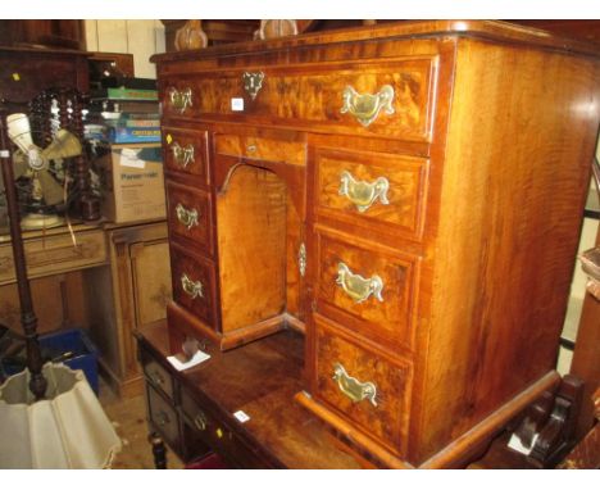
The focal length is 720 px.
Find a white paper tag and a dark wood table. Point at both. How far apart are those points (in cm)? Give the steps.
White paper tag: pixel (190, 362), depth: about 197.9 cm
Dark wood table: pixel (232, 391), depth: about 183.3 cm
Difference across the image: about 13.9 cm
Depth difference = 197.9 - 183.3 = 14.6 cm
Distance = sqrt(difference across the image^2 + depth difference^2) = sqrt(13.9^2 + 14.6^2) = 20.2 cm
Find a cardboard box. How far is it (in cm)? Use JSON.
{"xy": [132, 182], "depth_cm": 268.7}
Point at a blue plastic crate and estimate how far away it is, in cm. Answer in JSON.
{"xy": [77, 352], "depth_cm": 302.4}
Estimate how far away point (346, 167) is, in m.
1.445
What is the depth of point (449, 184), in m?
1.331
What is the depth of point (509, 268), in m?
1.502
